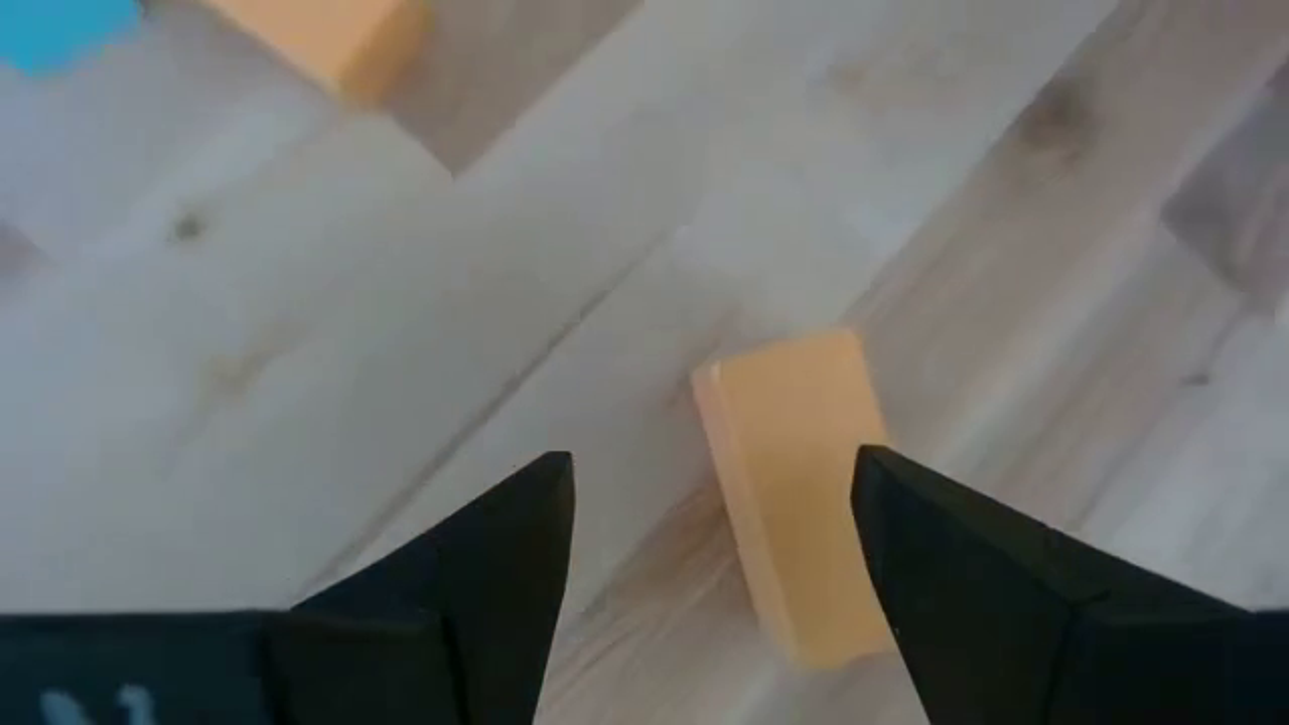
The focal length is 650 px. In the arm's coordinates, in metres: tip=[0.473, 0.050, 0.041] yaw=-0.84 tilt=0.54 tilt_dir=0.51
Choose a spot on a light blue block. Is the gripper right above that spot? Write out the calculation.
Light blue block: pixel (65, 39)
Going straight down, the gripper lands at: (675, 477)
Gap right in the image: about -0.137 m
Gap up in the image: about 0.093 m
Image right, in the arm's axes = (cos(yaw), sin(yaw)) = (cos(-0.84), sin(-0.84)) = (0.667, -0.745)
Image up, in the arm's axes = (-sin(yaw), cos(yaw)) = (0.745, 0.667)
Move = gap right * image right + gap up * image up = -0.137 * (0.667, -0.745) + 0.093 * (0.745, 0.667) = (-0.022, 0.164) m
Goal = tip + move = (0.473, 0.050) + (-0.022, 0.164) = (0.451, 0.214) m
Distance to move = sqrt((-0.022)^2 + 0.164^2) = 0.165 m
Lined up (within 0.02 m)? 0.165 >= 0.02, so no
